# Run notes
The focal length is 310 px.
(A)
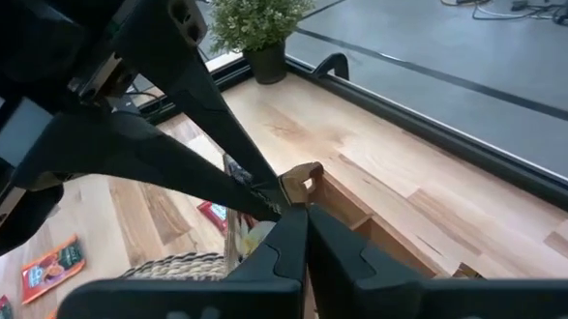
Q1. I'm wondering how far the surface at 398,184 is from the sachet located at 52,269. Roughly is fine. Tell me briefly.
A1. Roughly 44cm.

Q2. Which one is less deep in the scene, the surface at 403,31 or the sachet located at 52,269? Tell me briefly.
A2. The sachet located at 52,269 is the nearer one.

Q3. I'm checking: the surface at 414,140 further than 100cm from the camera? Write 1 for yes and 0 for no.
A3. 0

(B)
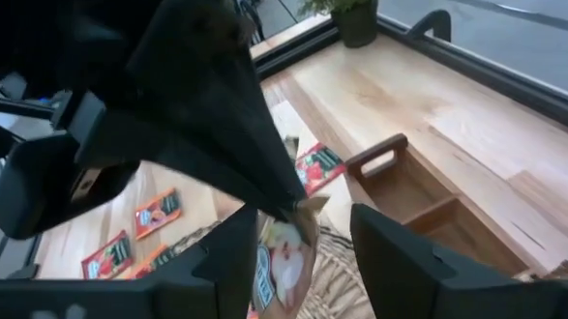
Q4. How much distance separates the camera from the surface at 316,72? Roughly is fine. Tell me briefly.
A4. About 59cm from the camera.

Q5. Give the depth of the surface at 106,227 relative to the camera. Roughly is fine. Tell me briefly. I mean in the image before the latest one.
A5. About 42cm from the camera.

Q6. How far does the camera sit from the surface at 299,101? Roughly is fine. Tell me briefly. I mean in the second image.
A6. Looks like 54cm.

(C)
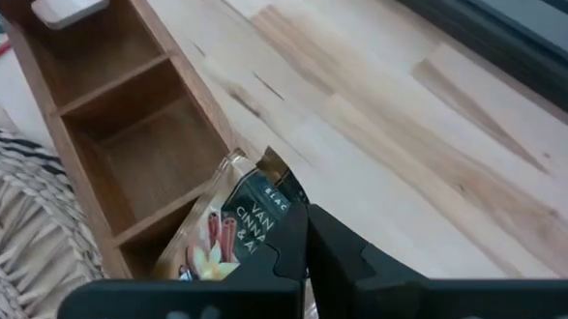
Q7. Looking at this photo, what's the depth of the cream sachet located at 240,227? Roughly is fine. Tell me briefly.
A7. Around 12cm.

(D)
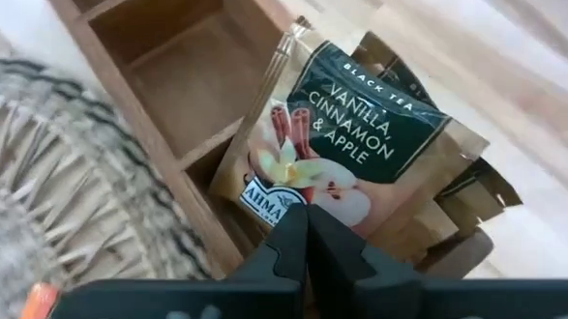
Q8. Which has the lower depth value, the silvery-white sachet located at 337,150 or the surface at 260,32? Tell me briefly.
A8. the silvery-white sachet located at 337,150

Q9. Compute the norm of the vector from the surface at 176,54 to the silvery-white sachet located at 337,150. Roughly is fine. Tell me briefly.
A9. That's roughly 12cm.

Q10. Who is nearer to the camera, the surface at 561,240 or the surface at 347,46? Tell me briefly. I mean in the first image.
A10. The nearer one is the surface at 561,240.

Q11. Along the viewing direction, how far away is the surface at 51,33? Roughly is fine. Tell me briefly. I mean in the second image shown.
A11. Close to 9cm.

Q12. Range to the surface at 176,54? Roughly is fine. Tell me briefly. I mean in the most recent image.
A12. That's 17cm.

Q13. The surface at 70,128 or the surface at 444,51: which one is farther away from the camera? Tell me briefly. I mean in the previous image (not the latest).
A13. The farther one is the surface at 444,51.

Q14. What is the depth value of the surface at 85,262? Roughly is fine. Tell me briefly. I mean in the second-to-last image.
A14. The surface at 85,262 sits about 17cm away.

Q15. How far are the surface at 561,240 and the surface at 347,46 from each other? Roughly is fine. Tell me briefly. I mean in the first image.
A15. Somewhere around 261cm.

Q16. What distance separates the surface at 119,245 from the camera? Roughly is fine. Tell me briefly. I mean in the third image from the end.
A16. 44cm from the camera.

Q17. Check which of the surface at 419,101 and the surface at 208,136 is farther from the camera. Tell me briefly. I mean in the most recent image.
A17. The surface at 208,136 is further away.

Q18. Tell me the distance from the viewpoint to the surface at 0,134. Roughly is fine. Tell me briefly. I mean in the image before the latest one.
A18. Looks like 20cm.

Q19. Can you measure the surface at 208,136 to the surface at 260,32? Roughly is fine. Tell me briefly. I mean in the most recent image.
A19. It comes to 6cm.

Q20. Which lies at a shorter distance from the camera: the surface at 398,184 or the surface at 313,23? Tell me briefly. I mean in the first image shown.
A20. The surface at 398,184 is in front.

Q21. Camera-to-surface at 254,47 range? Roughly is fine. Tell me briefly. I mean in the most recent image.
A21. I'd say 17cm.

